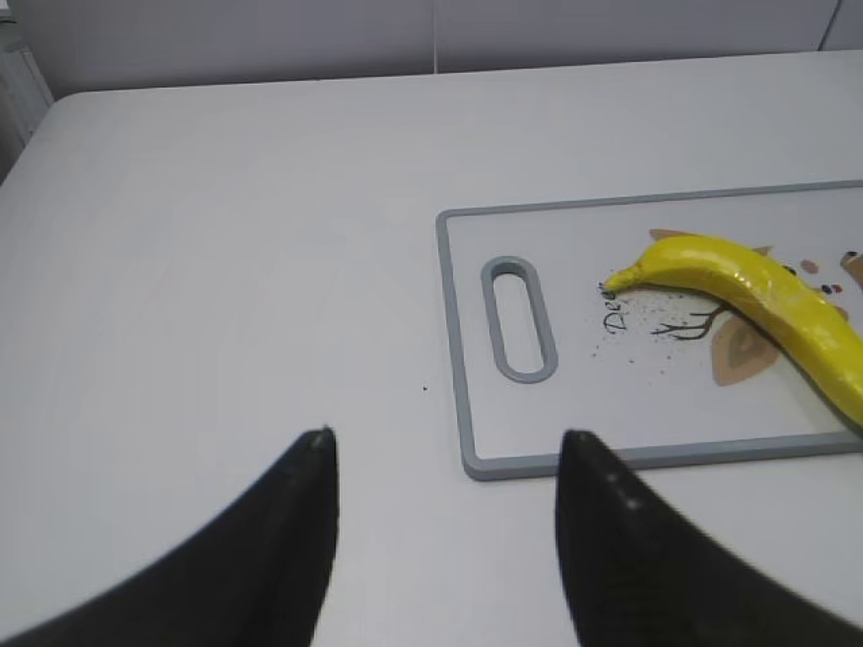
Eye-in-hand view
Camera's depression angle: 49°
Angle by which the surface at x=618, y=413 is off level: 1°
